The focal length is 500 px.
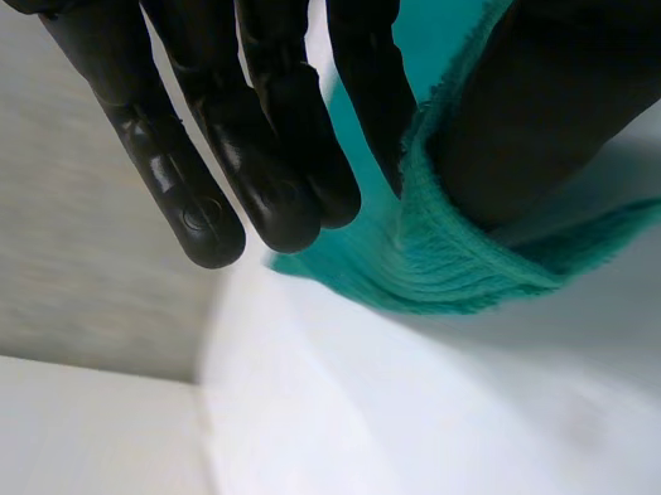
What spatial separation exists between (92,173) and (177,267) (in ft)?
0.519

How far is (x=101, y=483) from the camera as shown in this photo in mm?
452

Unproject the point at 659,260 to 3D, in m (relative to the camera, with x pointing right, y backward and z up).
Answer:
(0.106, -0.156, -0.004)

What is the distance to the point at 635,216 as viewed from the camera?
16.0 cm

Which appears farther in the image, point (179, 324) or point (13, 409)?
point (179, 324)

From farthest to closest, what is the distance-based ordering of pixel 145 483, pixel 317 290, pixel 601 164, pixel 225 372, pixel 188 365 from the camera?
pixel 188 365
pixel 225 372
pixel 145 483
pixel 317 290
pixel 601 164

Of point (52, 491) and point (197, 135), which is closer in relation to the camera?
point (52, 491)

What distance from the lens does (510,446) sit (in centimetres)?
18.8

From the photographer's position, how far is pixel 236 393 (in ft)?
1.685

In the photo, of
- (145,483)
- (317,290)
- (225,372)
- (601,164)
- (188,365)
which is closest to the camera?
(601,164)

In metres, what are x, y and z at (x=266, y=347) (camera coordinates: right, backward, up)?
(-0.060, -0.465, -0.094)

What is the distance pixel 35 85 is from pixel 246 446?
47.0 cm

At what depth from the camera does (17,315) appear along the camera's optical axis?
620mm

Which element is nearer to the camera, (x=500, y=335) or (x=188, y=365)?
(x=500, y=335)

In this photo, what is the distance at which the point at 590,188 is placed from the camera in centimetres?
18.5

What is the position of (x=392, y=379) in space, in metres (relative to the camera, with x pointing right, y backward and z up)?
(0.034, -0.267, -0.072)

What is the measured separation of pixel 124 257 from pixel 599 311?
60.2 centimetres

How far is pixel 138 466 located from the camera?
0.488m

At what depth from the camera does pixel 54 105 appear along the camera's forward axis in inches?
23.08

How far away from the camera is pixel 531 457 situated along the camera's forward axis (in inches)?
7.00

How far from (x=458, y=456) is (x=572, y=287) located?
0.288ft

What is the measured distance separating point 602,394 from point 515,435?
0.040 m

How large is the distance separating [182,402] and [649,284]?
1.952 feet
